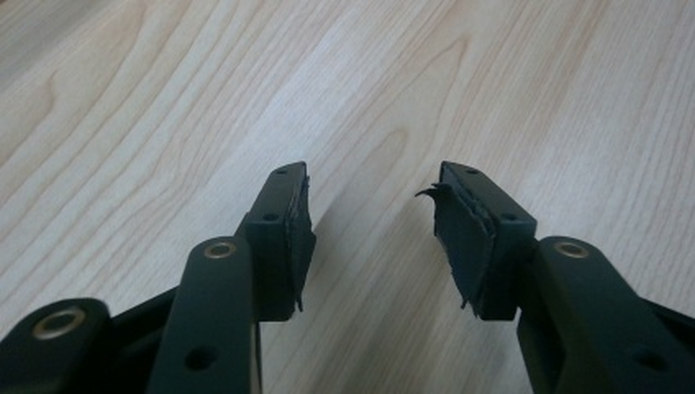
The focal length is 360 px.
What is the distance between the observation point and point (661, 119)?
0.123 metres

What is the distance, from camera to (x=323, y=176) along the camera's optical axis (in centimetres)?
12.1

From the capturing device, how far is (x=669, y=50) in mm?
134

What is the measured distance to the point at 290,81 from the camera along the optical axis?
0.443ft

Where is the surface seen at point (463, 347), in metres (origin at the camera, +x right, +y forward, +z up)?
(0.032, 0.100, -0.042)

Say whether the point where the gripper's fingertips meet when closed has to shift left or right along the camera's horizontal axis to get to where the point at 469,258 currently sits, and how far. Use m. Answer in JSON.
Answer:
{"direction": "right", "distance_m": 0.018}

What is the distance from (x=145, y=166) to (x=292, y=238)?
0.258ft

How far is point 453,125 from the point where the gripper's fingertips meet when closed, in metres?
0.041

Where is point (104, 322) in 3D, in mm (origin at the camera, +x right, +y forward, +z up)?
(-39, 57, -20)

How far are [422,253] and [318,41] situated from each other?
9.2 centimetres

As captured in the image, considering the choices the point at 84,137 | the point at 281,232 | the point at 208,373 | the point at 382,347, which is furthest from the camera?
the point at 84,137

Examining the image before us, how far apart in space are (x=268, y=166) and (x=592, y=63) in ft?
0.415

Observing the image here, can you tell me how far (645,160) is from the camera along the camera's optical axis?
0.386ft

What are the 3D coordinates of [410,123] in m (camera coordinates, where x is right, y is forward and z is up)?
(0.022, 0.126, 0.026)

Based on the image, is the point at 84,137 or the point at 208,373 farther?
the point at 84,137

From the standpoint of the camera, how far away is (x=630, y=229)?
0.359 ft

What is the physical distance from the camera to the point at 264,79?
136 mm

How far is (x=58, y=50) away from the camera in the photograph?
0.146 meters

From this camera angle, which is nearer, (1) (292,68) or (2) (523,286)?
(2) (523,286)

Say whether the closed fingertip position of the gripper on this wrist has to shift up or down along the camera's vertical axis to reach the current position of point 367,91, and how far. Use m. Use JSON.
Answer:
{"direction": "up", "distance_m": 0.041}

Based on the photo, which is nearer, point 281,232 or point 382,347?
point 281,232

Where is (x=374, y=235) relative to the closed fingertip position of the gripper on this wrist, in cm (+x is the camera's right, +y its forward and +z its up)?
(-0.1, 0.1, -1.0)

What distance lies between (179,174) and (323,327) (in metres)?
0.072

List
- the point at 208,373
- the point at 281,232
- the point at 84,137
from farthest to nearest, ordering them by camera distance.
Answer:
the point at 84,137, the point at 281,232, the point at 208,373

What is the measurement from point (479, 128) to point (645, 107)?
0.196 feet

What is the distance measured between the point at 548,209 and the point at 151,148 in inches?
5.40

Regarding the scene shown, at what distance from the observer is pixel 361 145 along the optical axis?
124 mm
